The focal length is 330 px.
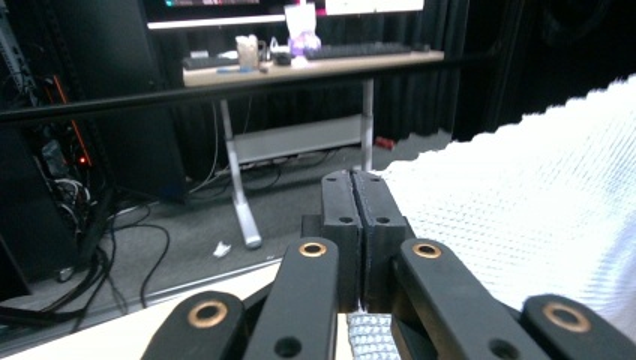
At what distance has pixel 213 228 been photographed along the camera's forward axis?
5.153 feet

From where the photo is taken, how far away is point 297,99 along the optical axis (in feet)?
6.566

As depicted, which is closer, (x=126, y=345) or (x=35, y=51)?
(x=126, y=345)

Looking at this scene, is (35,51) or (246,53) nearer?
(246,53)

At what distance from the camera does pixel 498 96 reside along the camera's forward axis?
130.4 cm

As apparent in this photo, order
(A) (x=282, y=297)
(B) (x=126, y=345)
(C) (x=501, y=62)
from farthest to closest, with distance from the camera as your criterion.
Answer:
(C) (x=501, y=62)
(B) (x=126, y=345)
(A) (x=282, y=297)

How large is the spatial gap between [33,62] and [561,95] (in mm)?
2179

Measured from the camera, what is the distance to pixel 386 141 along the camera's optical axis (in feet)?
7.645

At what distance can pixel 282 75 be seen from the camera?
3.397 ft

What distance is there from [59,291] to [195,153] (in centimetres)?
90.8

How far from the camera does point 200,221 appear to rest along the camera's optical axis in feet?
5.351

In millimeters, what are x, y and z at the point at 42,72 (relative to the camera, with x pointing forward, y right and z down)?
(1448, -1236, -483)

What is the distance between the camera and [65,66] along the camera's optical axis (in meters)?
1.474

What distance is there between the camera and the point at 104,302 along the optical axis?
1.202 meters

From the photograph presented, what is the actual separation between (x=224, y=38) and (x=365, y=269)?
165.7 cm

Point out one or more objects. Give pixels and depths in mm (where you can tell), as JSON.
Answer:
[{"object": "cup", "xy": [246, 50], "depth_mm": 1092}, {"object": "dark rack", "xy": [53, 173], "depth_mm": 1417}, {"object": "keyboard", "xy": [360, 50], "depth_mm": 1368}, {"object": "desk", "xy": [315, 68]}]

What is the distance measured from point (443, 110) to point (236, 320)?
2718mm

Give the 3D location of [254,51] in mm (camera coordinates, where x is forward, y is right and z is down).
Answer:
(1100, -218, -436)
